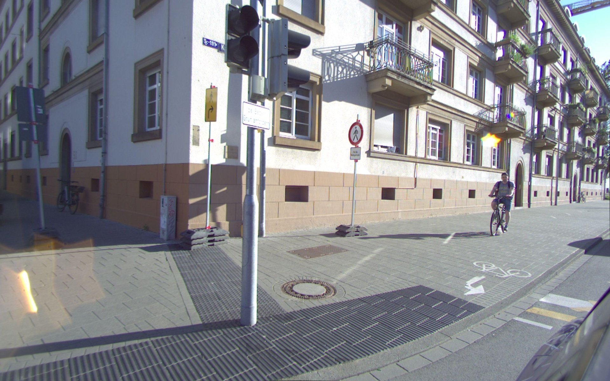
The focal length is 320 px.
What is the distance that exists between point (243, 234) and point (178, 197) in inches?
65.5

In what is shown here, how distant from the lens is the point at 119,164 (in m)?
9.02

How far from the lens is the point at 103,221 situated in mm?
8940

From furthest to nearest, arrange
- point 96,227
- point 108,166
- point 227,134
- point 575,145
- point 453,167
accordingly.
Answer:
point 575,145
point 453,167
point 108,166
point 96,227
point 227,134

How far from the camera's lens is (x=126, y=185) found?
28.6 ft

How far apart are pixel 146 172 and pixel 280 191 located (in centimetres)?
339

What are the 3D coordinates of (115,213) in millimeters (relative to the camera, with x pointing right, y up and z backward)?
(-5392, -760, -9180)

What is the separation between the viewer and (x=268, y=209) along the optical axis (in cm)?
786

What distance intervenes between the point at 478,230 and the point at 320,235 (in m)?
5.23

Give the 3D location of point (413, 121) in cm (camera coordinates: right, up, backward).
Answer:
(433, 240, -1209)

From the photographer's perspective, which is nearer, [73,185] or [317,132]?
[317,132]

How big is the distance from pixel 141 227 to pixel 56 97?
9.77 metres

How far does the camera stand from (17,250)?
18.5 feet

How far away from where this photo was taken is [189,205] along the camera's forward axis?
660 cm

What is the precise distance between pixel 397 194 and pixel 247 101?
9.46 m

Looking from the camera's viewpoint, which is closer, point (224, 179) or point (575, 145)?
point (224, 179)

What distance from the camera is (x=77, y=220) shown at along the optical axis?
907 cm

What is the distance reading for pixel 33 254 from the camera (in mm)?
5408

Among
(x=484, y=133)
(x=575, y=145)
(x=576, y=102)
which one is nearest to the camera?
(x=484, y=133)

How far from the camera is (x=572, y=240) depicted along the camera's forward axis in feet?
28.4

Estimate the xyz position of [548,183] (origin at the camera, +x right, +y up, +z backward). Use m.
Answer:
(19.50, 0.22, -24.83)

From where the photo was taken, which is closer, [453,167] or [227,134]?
[227,134]

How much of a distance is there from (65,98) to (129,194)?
24.1ft
